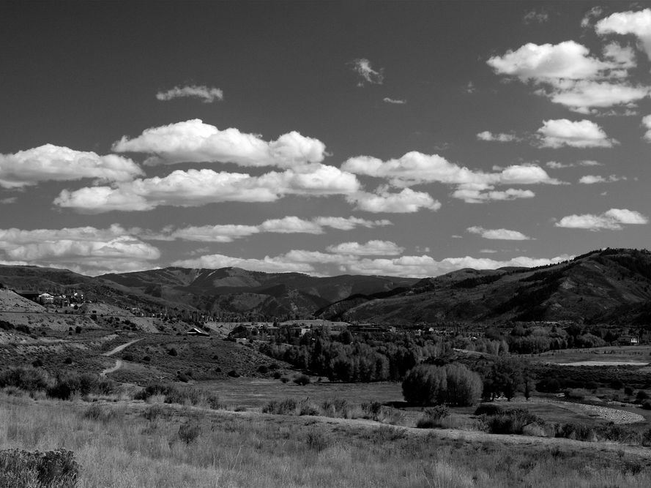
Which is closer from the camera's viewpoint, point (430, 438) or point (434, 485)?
point (434, 485)

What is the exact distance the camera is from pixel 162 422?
77.7 ft

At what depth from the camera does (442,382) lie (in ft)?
241

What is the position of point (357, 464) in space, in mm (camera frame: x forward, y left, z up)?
(16110, -846, -5827)

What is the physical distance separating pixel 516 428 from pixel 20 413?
2179cm

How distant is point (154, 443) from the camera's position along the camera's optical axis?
16461 millimetres

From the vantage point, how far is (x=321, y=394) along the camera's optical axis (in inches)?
2953

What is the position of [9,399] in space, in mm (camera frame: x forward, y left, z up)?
(29248, 15282, -7544)

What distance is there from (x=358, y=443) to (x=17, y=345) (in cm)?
6426

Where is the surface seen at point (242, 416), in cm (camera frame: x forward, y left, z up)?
(2999, 411, -851)

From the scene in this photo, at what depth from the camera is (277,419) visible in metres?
29.6

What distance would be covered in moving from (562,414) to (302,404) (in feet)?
122

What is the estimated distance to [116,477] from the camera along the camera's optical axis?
32.8ft

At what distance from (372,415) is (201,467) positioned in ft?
74.9

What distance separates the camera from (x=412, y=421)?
33.2 meters

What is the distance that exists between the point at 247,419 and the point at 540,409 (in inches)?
1937

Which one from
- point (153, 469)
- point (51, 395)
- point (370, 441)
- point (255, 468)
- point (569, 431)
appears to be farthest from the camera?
point (51, 395)

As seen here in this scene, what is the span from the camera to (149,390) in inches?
1498

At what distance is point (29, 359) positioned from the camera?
6919 centimetres

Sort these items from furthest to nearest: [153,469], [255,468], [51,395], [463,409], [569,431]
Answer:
[463,409]
[51,395]
[569,431]
[255,468]
[153,469]

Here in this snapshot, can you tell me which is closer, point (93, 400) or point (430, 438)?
point (430, 438)

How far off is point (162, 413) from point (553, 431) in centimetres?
1884
